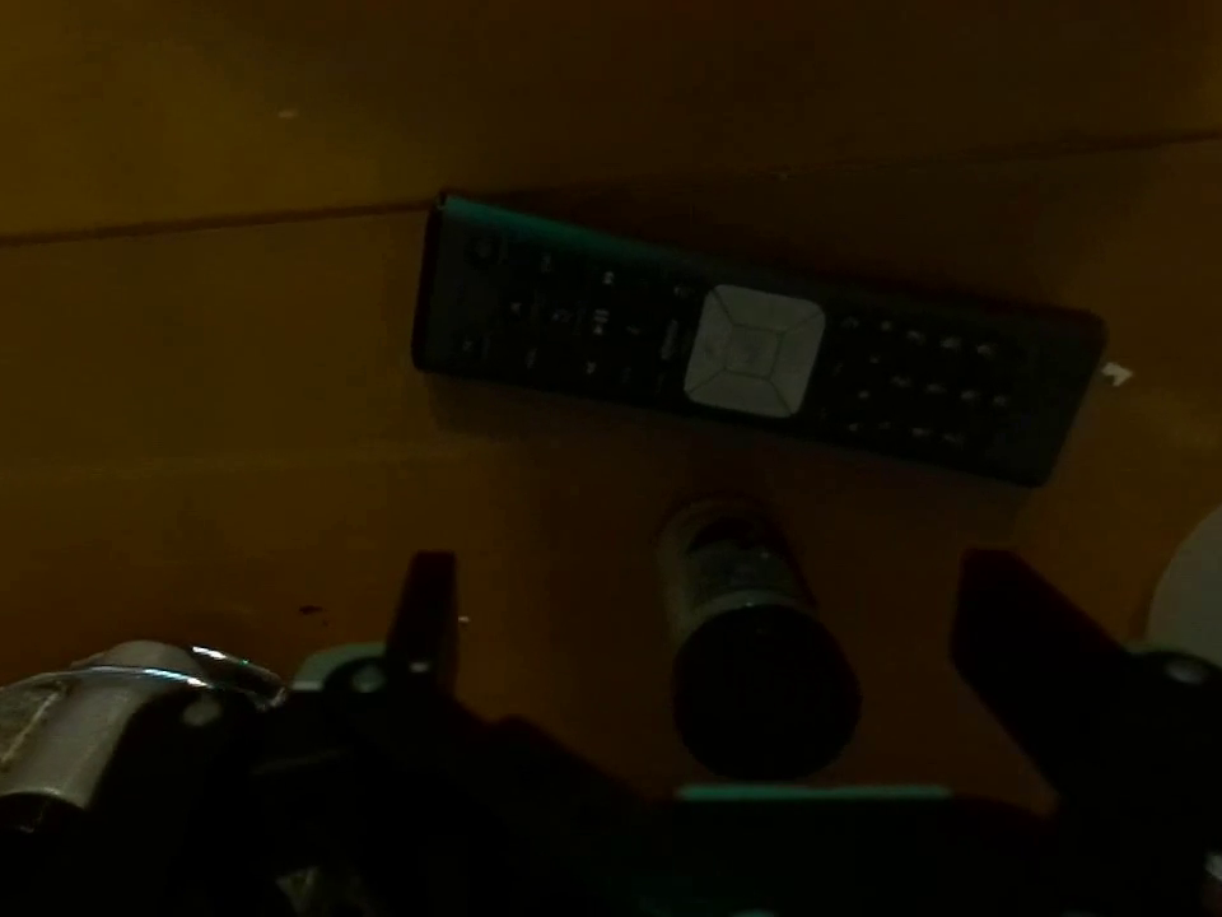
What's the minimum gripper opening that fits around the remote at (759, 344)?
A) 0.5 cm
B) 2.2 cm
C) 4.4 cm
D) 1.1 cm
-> C)
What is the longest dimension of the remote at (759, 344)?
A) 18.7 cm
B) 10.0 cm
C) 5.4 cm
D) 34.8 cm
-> A)
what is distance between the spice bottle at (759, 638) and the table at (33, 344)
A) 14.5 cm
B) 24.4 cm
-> B)
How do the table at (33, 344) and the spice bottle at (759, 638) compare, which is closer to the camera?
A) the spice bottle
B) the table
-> A)
